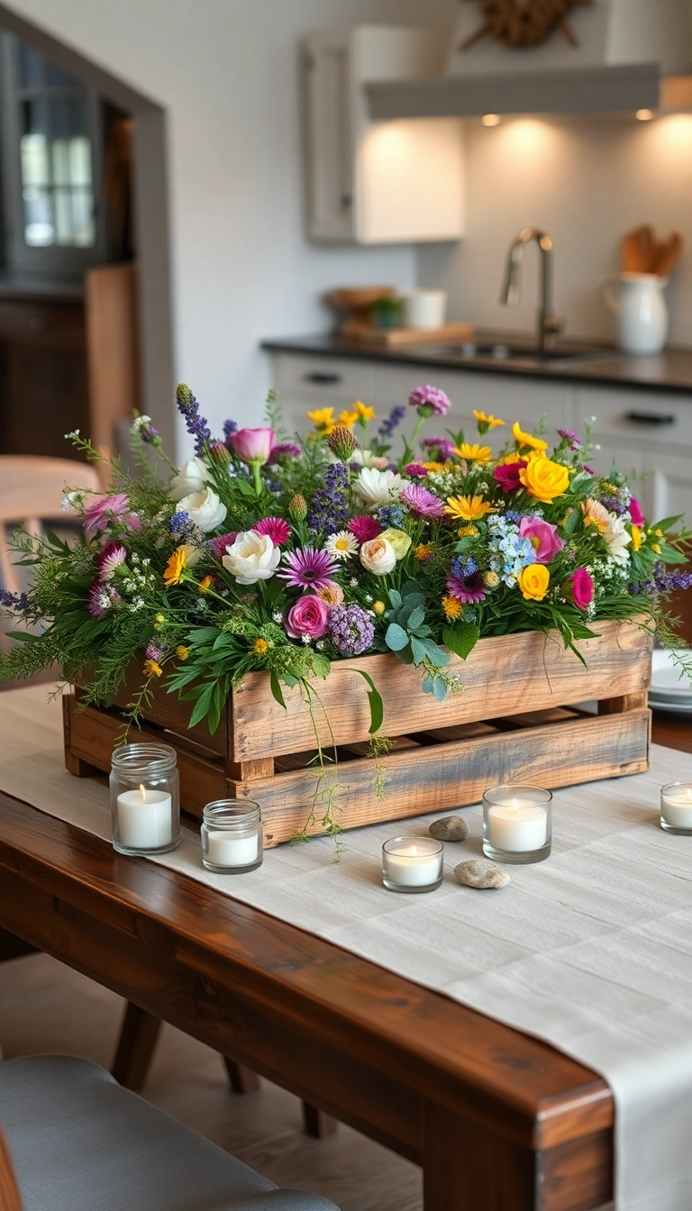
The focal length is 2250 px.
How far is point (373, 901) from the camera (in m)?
2.379
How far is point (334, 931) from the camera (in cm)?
233.0
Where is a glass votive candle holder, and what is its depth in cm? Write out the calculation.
Position in the image: (144, 799)
Edge pixels: (143, 743), (146, 852)
Size in pixels = sqrt((146 - 143)^2 + (852 - 743)^2) = 109 px
Real size ≈ 11.9 cm
Distance = focal length * real size / size in pixels = 2250 * 11.9 / 109 = 245.6 cm
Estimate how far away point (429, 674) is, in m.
2.496
